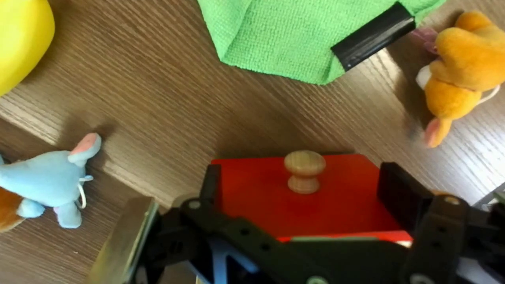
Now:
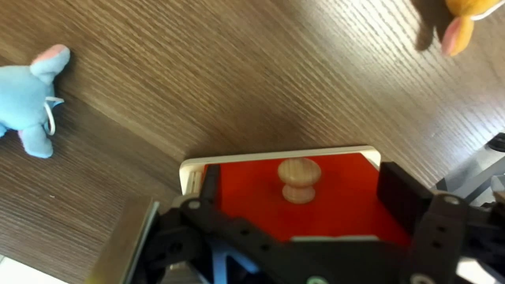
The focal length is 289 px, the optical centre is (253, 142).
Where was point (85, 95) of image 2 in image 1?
[109, 167]
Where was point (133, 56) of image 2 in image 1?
[155, 140]
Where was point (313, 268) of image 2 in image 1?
on the gripper
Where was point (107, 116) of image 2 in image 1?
[129, 187]
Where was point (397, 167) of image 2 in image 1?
on the gripper
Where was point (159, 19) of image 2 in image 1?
[179, 111]
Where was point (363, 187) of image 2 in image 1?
moved
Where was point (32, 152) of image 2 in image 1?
[65, 225]
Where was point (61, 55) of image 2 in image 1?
[95, 144]
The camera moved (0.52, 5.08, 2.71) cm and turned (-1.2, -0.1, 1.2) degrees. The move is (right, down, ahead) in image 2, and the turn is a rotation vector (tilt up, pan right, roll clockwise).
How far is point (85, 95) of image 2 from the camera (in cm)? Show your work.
Same point in image 1: (109, 167)
Lens distortion: small
Corrected for the turn = (109, 167) rotated by (1.2, 0.1, -1.2) degrees = (110, 164)
Disparity in y = 164 - 95 = 69 px
Pixels from centre = 164 - 142 = 22 px
Depth = (focal length * move down - pixels from centre * move ahead) / disparity = (289 * 5.08 - 22 * 2.71) / 69 = (1468.12 - 59.62) / 69 = 1408.5 / 69 = 20.4 cm
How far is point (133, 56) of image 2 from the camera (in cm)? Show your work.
Same point in image 1: (155, 140)
Lens distortion: small
Corrected for the turn = (155, 140) rotated by (1.2, 0.1, -1.2) degrees = (155, 136)
Disparity in y = 136 - 56 = 80 px
Pixels from centre = 136 - 142 = -6 px
Depth = (focal length * move down - pixels from centre * move ahead) / disparity = (289 * 5.08 - (-6) * 2.71) / 80 = (1468.12 - (-16.26)) / 80 = 1484.38 / 80 = 18.6 cm
